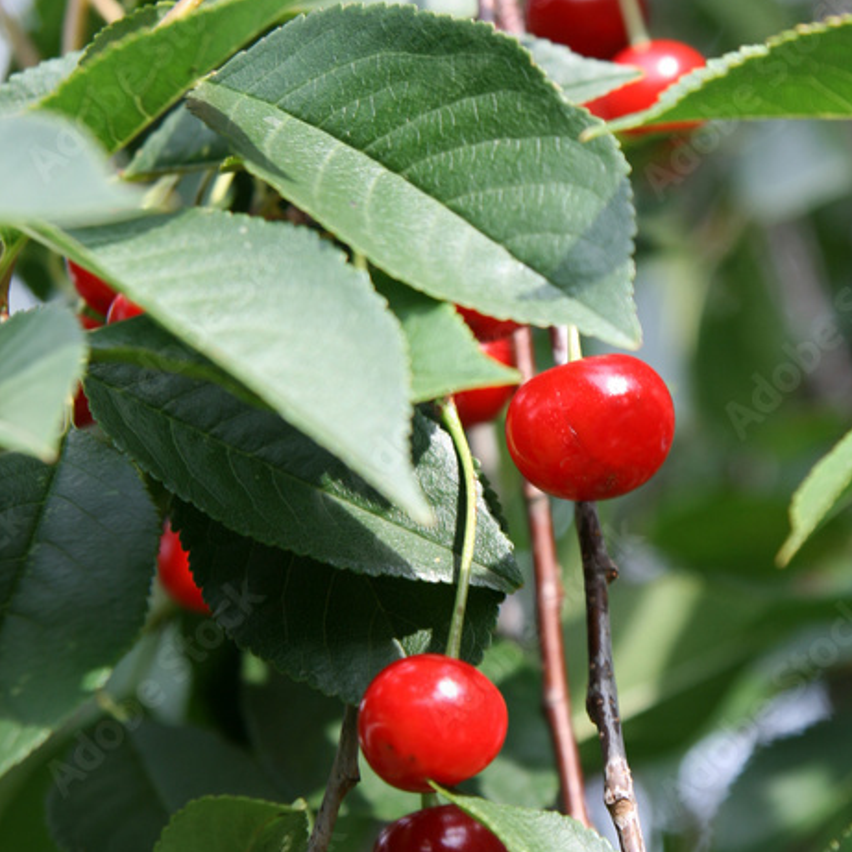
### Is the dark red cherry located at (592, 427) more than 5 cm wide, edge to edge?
No

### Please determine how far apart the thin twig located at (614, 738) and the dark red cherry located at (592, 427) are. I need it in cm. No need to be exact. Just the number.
4

